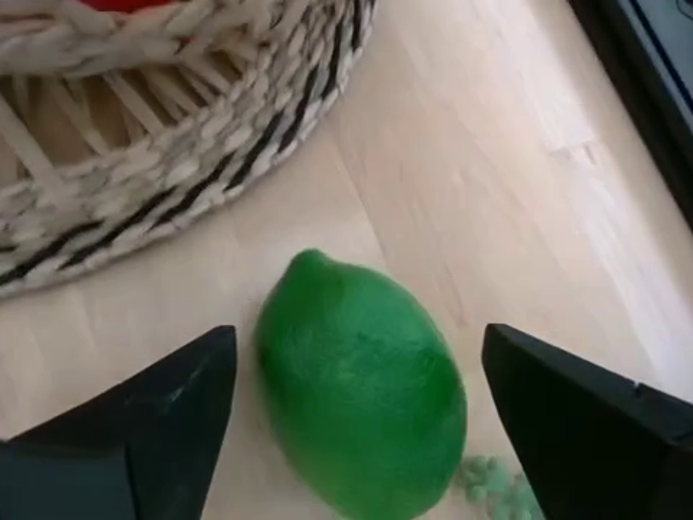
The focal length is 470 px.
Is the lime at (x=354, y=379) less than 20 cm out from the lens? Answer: yes
